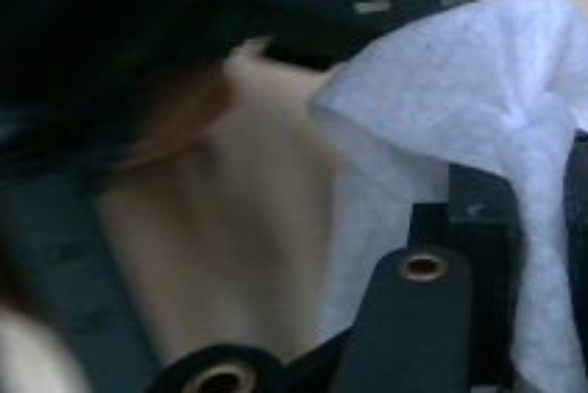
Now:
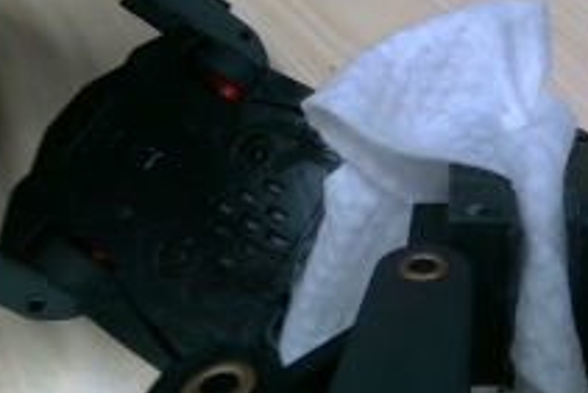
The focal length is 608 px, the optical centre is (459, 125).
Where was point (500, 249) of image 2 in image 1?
on the gripper
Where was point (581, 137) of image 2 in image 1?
on the gripper
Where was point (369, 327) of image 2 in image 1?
on the gripper
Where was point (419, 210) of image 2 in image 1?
on the gripper
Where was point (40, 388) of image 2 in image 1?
out of view
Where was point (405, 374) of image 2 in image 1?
on the gripper
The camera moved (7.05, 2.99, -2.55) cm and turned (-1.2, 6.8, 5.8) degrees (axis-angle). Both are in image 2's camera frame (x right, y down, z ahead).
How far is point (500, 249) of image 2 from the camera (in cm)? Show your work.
Same point in image 1: it moves with the camera, so can't triangulate
Depth by eye ~ 7.5 cm
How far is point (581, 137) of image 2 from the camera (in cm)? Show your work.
Same point in image 1: it moves with the camera, so can't triangulate
Depth by eye ~ 9.7 cm
